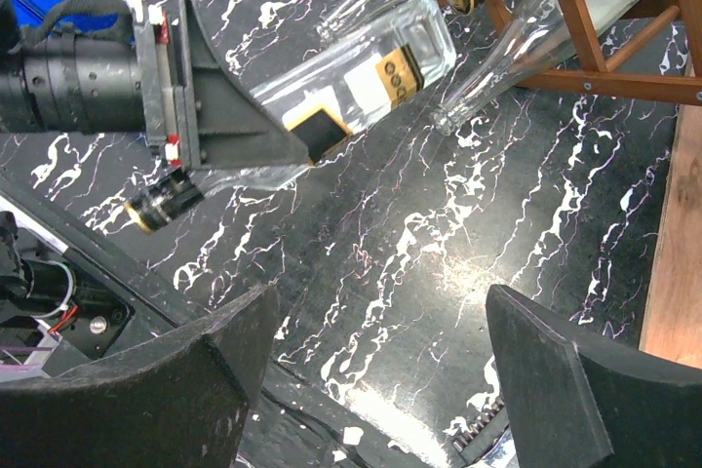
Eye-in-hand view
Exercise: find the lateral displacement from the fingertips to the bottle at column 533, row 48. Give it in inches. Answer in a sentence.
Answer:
The side offset from the fingertips to the bottle at column 533, row 48 works out to 5.8 inches right.
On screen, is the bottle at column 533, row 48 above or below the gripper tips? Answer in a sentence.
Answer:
The bottle at column 533, row 48 appears above the gripper tips in the picture.
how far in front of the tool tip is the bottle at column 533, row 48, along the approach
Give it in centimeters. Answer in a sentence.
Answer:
The fingertips would come level with the bottle at column 533, row 48 after a forward move of 31.6 centimeters.
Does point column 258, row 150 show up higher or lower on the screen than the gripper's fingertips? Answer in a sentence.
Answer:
In the image, point column 258, row 150 appears higher than the gripper's fingertips.
